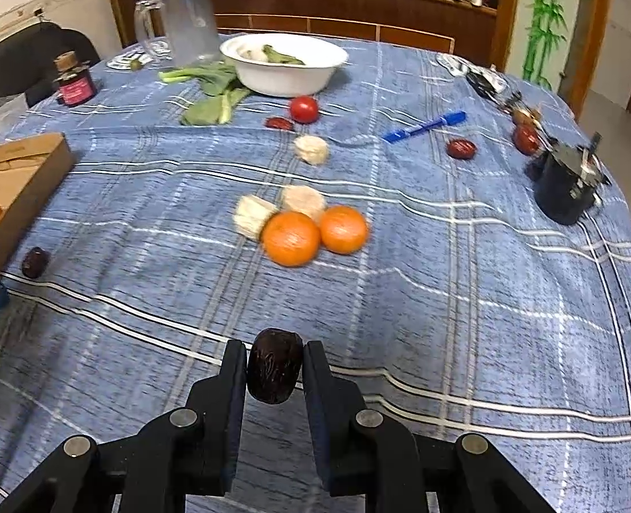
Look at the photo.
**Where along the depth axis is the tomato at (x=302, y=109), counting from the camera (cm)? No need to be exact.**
Around 34 centimeters.

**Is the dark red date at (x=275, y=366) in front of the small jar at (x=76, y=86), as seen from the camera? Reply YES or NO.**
YES.

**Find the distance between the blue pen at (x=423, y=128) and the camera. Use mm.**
Around 347 millimeters.

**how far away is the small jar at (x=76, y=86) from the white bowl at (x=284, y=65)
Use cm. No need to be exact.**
Around 35 centimeters.

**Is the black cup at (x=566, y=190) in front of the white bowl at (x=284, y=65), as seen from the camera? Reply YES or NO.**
YES.

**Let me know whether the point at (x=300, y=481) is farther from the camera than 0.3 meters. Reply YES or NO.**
NO.

